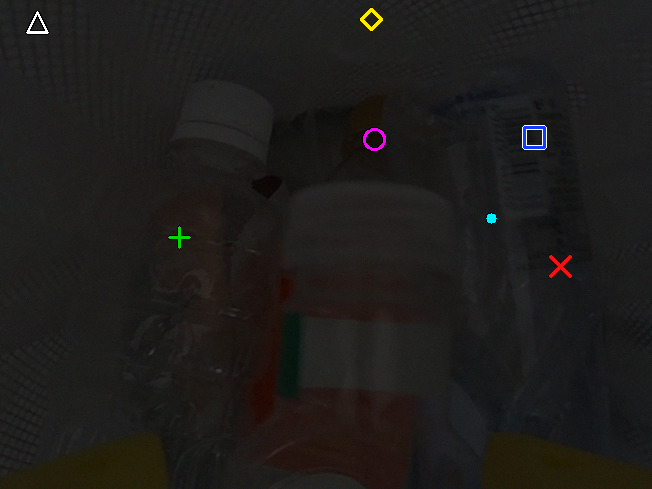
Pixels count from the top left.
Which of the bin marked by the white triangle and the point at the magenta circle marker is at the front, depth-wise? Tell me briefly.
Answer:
The bin marked by the white triangle, I think.
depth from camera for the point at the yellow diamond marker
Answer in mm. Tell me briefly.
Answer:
I'd say 145 mm.
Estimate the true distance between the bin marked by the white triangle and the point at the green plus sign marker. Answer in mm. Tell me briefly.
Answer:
I get 76 mm.
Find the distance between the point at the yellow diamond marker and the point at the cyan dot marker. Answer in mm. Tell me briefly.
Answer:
roughly 62 mm
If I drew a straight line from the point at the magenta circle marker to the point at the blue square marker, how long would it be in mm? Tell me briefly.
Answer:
Close to 71 mm.
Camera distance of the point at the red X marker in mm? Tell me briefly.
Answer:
It's 146 mm away.
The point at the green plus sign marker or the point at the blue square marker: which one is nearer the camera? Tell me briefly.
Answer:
It looks like the point at the blue square marker is nearer.
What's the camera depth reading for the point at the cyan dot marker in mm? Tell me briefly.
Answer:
Around 150 mm.
